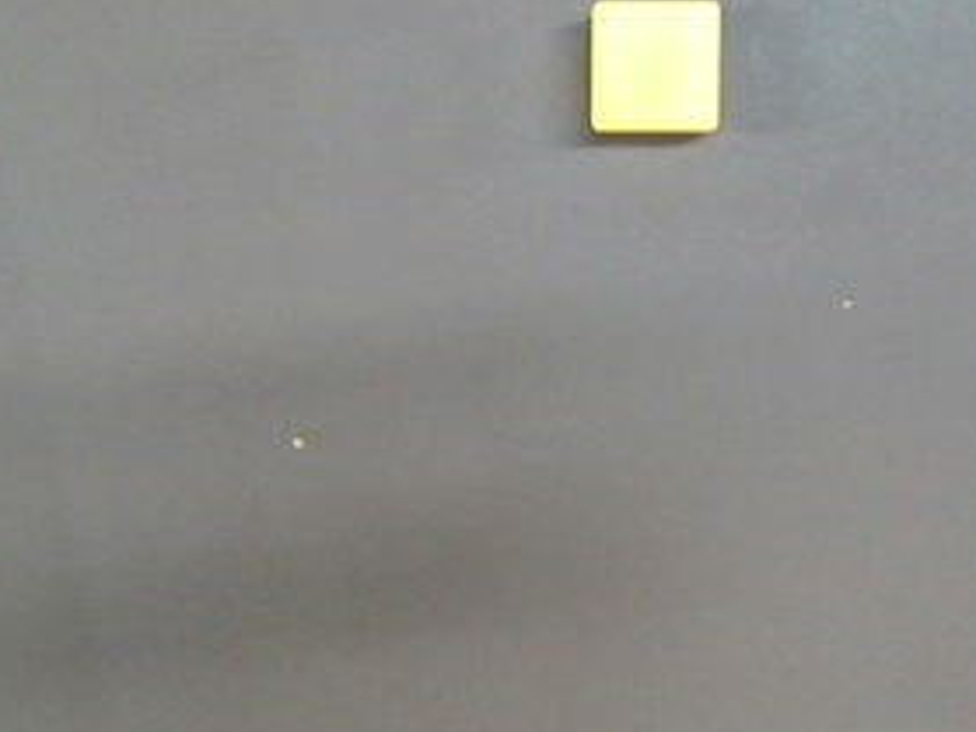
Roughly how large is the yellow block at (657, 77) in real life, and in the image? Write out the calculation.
Physical size ≈ 4.9 cm
Edge pixels: (657, 1), (657, 131)
Size in pixels = 131 - 1 = 130 px
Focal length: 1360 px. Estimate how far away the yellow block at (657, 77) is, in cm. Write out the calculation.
Distance from the camera = focal length * physical size / size in pixels = 1360 * 4.9 / 130 = 51.3 cm
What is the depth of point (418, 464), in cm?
59.9
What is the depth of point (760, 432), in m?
0.592
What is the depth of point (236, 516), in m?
0.606
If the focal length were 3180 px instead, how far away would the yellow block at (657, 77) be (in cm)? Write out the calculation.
Distance from the camera = focal length * physical size / size in pixels = 3180 * 4.9 / 130 = 119.9 cm
